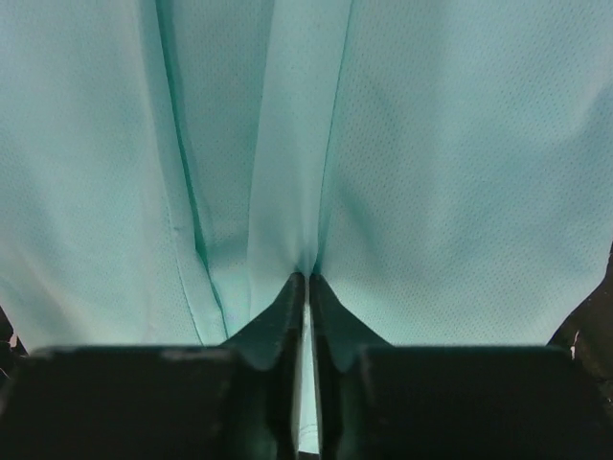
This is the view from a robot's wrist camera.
Identify the one closer to the camera: point (x=218, y=309) or point (x=595, y=179). Point (x=595, y=179).
How much farther from the camera is point (x=81, y=272) than point (x=120, y=141)? About 3.1 cm.
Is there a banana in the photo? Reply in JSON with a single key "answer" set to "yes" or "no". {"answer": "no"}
Measure the straight-line distance from the mint cloth located at (x=460, y=172) to point (x=495, y=169). About 1.1 cm.
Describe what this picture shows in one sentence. A black two-fingered gripper is positioned over a folded, light mint-green piece of fabric, with a dark background showing at the edges.
What's the camera depth reading for point (x=319, y=154)? About 11.9 cm.
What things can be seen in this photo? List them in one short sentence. A pale mint-green cloth with folds, a pair of black gripper fingers, and a dark surface at the edges.
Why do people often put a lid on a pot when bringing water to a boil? The lid traps heat, so the water boils sooner.
